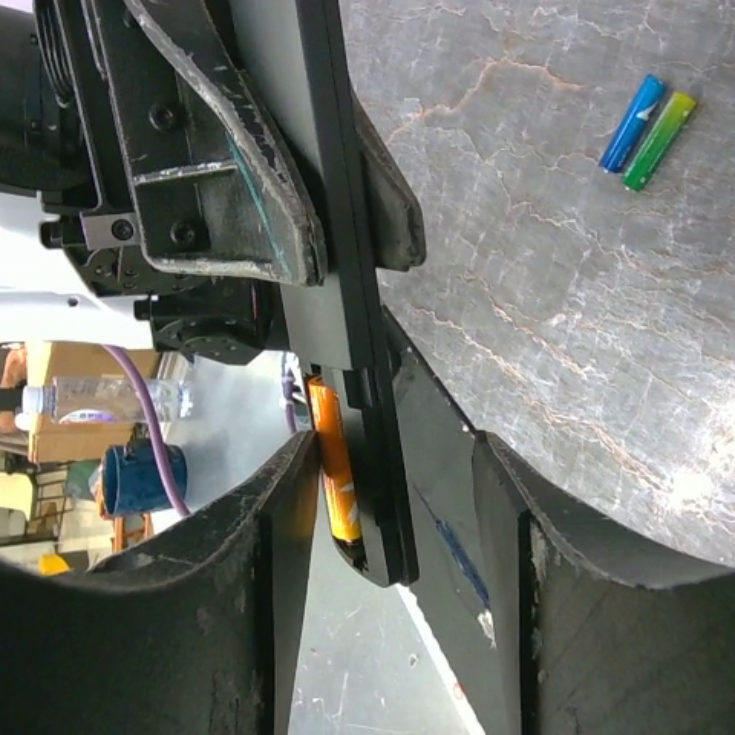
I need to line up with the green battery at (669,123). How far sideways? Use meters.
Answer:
right 0.119
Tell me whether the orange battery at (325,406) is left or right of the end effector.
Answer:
left
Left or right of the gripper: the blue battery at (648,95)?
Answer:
right
